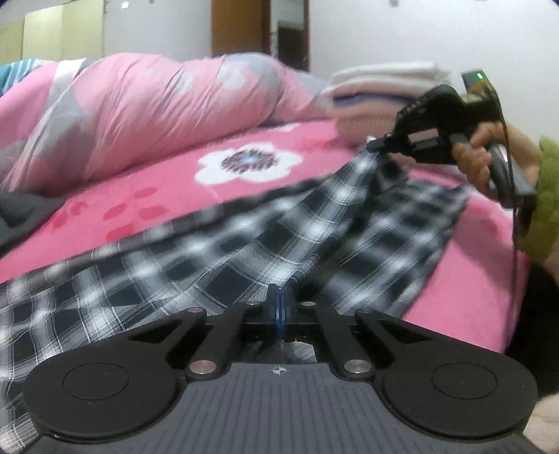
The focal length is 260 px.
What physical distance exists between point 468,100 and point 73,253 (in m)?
0.53

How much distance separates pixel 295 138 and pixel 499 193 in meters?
0.56

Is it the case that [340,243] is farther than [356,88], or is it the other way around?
[356,88]

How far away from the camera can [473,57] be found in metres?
0.84

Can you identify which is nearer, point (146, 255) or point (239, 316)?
point (239, 316)

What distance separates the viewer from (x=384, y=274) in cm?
20.8

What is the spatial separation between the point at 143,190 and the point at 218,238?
10.44 inches

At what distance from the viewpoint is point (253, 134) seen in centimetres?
71.6

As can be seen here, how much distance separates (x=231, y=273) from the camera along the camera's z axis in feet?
0.70

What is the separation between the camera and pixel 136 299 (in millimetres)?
188

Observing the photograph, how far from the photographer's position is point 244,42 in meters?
1.96

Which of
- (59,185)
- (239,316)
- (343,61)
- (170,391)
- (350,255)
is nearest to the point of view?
(170,391)

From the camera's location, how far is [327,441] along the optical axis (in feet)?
0.12

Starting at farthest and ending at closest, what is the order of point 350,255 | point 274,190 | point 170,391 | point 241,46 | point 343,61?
point 241,46, point 343,61, point 274,190, point 350,255, point 170,391

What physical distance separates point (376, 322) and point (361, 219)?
0.687ft

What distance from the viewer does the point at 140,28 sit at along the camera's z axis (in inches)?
60.62

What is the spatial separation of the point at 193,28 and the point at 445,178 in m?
2.48

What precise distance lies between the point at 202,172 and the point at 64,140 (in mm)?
317

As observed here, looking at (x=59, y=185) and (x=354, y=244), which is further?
(x=59, y=185)

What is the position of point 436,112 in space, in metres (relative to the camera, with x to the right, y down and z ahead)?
(0.178, -0.133, 0.239)

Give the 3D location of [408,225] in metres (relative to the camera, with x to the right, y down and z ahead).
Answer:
(0.144, -0.004, 0.271)

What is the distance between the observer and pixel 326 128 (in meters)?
0.80

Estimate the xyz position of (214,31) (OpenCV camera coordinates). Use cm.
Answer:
(-56.8, -167.8, 170.5)
